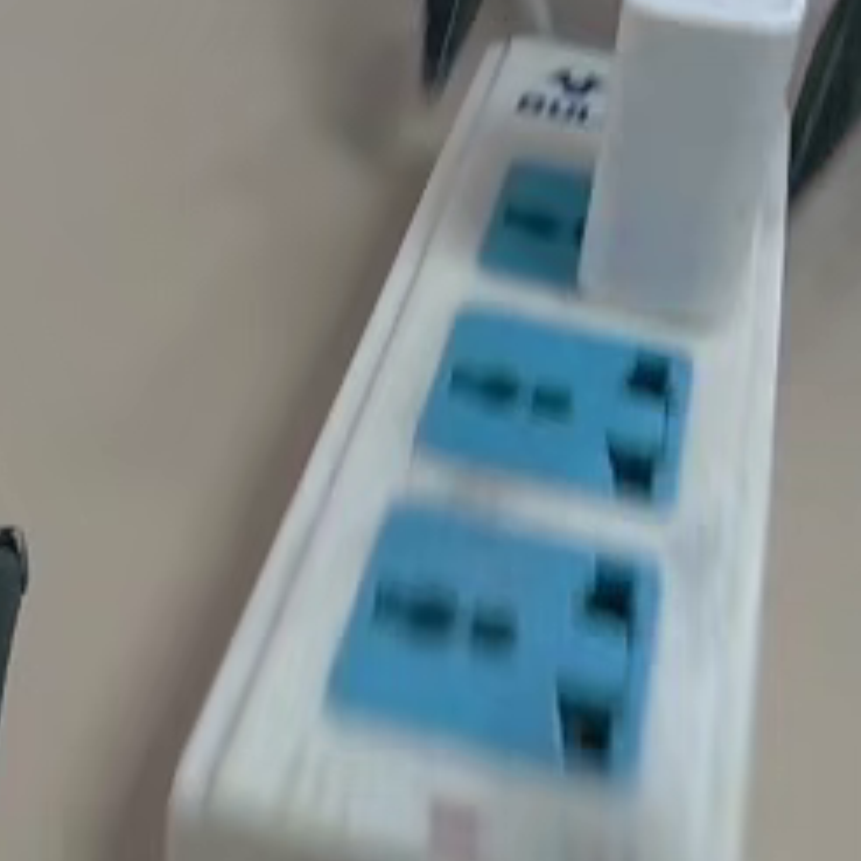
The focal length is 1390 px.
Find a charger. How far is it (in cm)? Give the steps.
Location: (694, 103)
Opposite edges: (610, 100), (786, 127)
Span in the image = sqrt((786 - 610)^2 + (127 - 100)^2) = 178 px
Real span: about 2.3 cm
Depth = focal length * real span / span in the image = 1390 * 2.3 / 178 = 18.0 cm
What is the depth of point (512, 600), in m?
0.157
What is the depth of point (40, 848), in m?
0.171
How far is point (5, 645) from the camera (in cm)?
10.0
